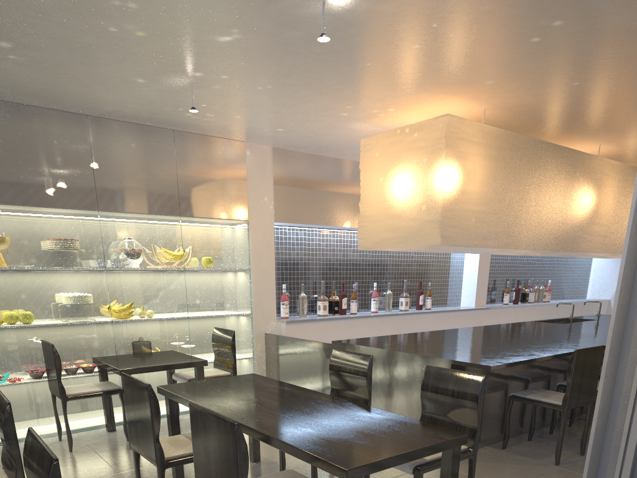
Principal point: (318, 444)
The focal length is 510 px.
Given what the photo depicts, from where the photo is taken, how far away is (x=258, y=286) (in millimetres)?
2592

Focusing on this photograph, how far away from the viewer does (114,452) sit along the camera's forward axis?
1977 millimetres

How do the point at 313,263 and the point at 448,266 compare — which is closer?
the point at 313,263

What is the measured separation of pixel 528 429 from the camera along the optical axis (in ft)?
7.25

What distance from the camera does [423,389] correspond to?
4.67 ft

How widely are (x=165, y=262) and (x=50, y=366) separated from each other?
69 cm

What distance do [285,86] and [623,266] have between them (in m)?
1.19

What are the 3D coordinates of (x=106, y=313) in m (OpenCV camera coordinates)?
(-0.90, -0.56, 2.17)

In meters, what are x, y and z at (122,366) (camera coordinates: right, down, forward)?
(-0.75, -0.30, 1.95)

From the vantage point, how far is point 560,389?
2.12 m

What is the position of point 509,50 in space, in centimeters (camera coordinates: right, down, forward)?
(52, -107, 138)

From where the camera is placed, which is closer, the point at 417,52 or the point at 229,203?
the point at 417,52

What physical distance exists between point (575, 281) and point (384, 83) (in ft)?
12.4

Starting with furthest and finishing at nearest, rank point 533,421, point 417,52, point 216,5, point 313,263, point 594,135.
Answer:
point 313,263 → point 594,135 → point 533,421 → point 417,52 → point 216,5

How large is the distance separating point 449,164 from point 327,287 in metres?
1.29

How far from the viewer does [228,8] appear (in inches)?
45.8

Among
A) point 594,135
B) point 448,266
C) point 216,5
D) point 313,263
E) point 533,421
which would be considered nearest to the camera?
point 216,5

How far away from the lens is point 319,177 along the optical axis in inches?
104

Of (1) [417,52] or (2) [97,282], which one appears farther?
(2) [97,282]

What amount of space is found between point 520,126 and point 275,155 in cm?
110

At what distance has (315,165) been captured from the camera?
2.61m

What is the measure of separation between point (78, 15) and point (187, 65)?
1.17ft

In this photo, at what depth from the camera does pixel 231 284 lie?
2.49 metres
